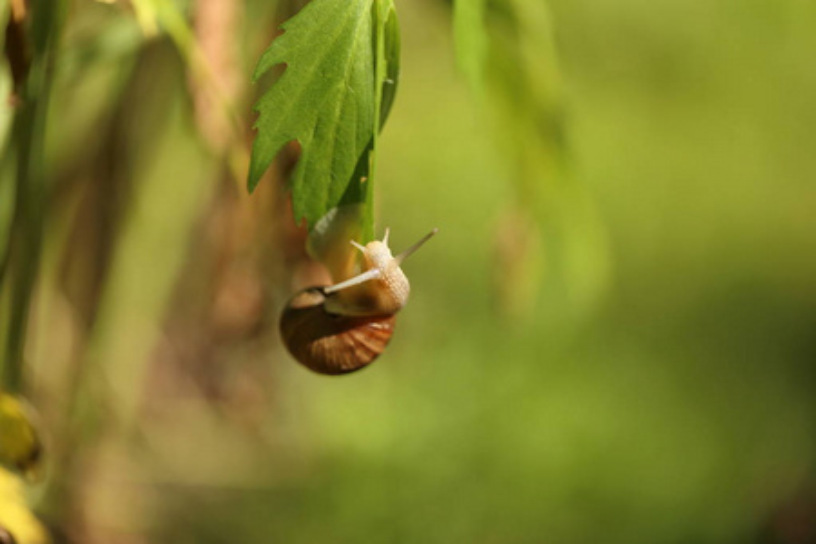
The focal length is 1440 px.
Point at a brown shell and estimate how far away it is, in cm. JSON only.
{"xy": [332, 334], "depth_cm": 24.3}
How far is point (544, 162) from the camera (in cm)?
31.0
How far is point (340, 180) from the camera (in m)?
0.209
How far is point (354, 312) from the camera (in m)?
0.249
